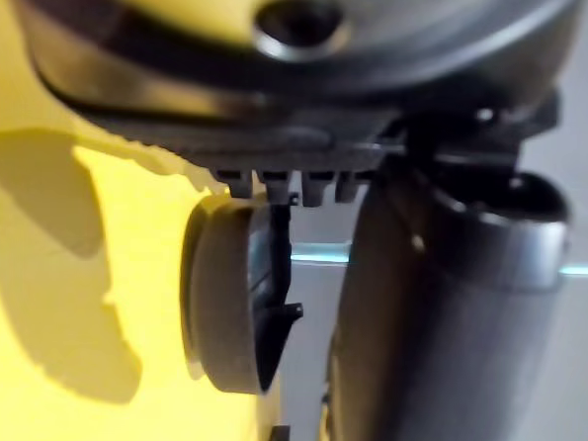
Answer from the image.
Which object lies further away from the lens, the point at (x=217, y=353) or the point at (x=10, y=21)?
point at (x=217, y=353)
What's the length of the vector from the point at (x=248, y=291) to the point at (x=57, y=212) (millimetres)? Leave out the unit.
98
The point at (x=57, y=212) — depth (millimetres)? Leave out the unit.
90
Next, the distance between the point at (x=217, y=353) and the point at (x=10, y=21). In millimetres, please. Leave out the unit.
163
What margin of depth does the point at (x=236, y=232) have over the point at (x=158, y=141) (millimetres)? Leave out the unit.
118
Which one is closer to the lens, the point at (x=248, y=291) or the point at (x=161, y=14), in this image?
point at (x=161, y=14)
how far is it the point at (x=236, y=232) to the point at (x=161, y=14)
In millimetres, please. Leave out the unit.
143
